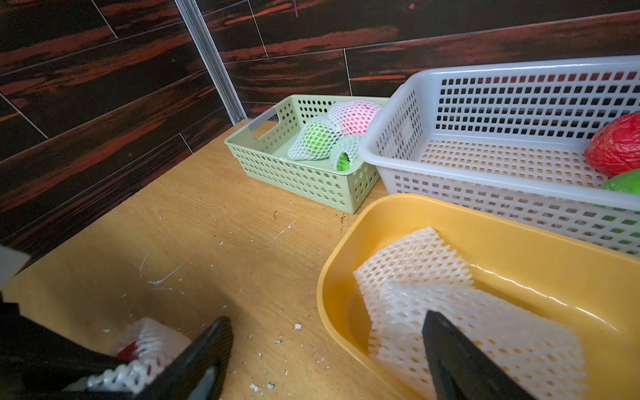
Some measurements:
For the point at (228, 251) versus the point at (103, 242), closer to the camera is the point at (228, 251).
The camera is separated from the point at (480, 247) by 230 mm.
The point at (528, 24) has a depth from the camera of 300 mm.
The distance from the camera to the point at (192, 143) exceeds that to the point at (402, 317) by 557 mm.
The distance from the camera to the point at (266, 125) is 519 mm.
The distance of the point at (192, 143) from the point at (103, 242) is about 373 mm.
